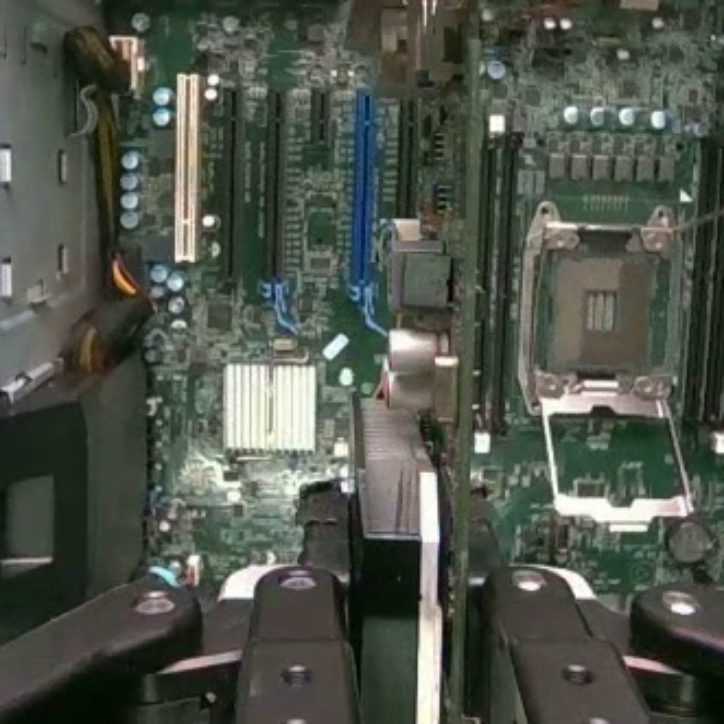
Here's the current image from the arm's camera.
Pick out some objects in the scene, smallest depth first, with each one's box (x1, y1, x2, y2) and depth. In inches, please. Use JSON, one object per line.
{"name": "black RAM slot", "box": [221, 87, 243, 280], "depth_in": 15.5}
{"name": "black RAM slot", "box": [262, 90, 289, 280], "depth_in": 15.6}
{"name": "black RAM slot", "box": [311, 90, 330, 155], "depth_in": 15.6}
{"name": "black RAM slot", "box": [396, 98, 420, 219], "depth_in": 15.7}
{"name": "blue expansion slot", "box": [348, 90, 376, 300], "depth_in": 15.8}
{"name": "black RAM slot", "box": [486, 133, 523, 435], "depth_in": 16.1}
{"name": "silver heat sink", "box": [223, 363, 317, 453], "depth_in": 16.2}
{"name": "black RAM slot", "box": [687, 144, 724, 422], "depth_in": 16.3}
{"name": "black RAM slot", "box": [472, 136, 501, 427], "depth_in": 16.3}

